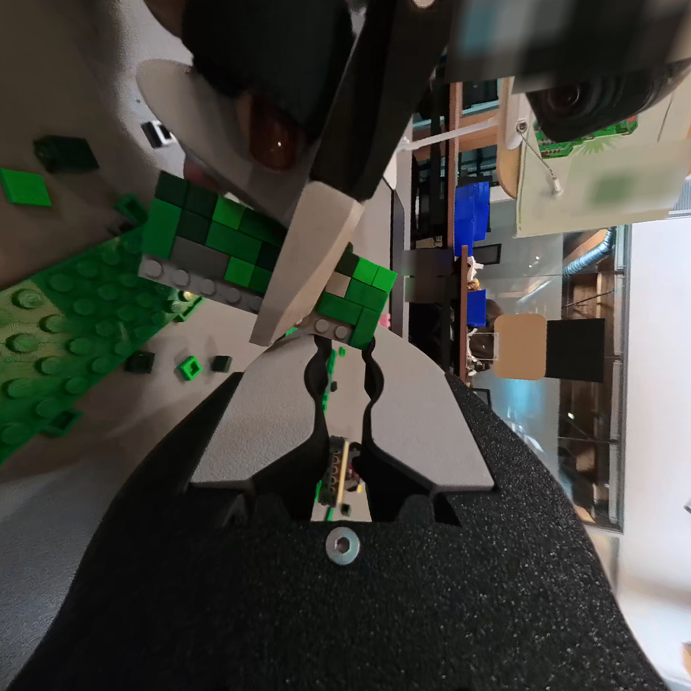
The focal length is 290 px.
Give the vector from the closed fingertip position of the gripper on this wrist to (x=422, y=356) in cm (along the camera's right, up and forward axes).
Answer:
(2.7, -1.4, -4.1)

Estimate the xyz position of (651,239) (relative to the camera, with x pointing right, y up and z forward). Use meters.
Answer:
(3.090, 1.072, 2.923)

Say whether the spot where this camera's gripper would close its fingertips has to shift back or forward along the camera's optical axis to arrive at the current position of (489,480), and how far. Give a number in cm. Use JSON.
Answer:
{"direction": "back", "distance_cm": 8.0}

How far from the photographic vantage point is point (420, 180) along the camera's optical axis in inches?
90.47

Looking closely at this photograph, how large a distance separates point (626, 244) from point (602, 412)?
5.964 ft

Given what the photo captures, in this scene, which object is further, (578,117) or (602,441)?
(602,441)

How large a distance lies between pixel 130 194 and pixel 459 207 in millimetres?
1901

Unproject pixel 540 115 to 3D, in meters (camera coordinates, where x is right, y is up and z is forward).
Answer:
(0.081, 0.096, 0.121)

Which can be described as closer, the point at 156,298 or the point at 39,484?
the point at 39,484

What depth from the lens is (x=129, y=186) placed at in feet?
0.340

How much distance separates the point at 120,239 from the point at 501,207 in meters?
4.210

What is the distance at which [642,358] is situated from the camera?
2967 mm

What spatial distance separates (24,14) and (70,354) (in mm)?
92

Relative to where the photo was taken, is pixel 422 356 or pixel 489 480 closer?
pixel 489 480

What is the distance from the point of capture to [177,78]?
6.7 centimetres

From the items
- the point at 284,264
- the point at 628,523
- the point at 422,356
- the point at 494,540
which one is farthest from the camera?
the point at 628,523

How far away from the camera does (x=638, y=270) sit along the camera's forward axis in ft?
9.755

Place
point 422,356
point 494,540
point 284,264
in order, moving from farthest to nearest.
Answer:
point 422,356 → point 284,264 → point 494,540

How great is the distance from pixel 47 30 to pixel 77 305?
0.078 m

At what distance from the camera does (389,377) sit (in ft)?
0.304

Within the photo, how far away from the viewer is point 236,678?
0.037 meters

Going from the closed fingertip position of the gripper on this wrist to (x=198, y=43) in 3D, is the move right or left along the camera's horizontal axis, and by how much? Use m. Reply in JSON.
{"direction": "left", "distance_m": 0.030}

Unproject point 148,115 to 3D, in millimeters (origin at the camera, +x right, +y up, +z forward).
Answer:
(-74, 87, 109)

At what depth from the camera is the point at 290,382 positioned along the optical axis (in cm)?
9.0

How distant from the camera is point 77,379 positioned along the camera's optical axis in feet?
0.277

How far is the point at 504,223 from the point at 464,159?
0.894m

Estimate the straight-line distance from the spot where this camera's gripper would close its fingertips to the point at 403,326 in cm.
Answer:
45.4
